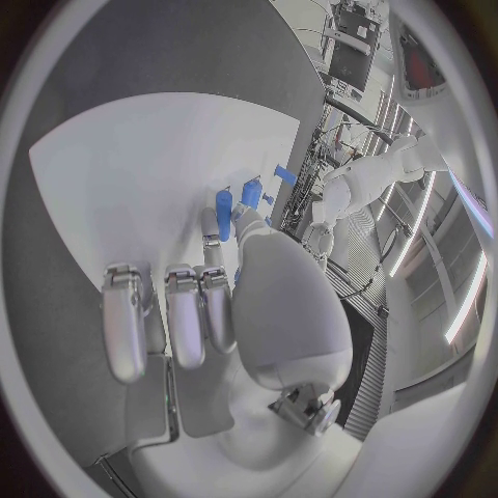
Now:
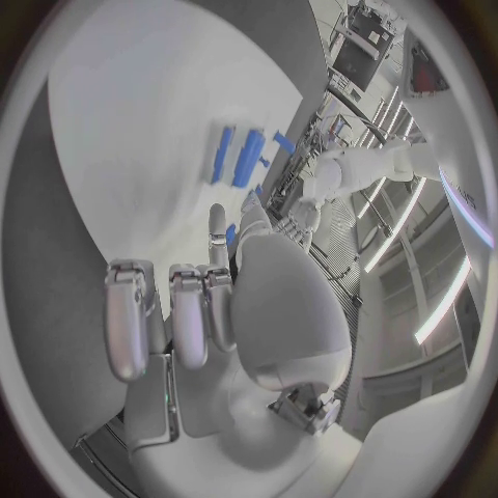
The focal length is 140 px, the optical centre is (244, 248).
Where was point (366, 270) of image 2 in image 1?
[391, 274]
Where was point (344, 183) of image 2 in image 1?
[354, 199]
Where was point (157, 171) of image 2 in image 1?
[160, 246]
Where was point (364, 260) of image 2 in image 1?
[388, 266]
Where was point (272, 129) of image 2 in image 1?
[271, 166]
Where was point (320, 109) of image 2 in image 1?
[321, 122]
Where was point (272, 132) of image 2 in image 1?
[271, 168]
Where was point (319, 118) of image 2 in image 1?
[322, 132]
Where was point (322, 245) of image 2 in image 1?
[340, 259]
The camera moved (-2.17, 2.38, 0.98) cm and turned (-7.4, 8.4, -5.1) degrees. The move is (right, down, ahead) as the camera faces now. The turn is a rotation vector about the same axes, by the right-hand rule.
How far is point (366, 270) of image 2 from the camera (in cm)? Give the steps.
In image 1: (391, 274)
Lens distortion: too large to triangulate
Depth ≈ 200.7 cm
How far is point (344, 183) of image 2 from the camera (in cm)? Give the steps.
In image 1: (354, 199)
Lens distortion: too large to triangulate
Depth ≈ 33.1 cm
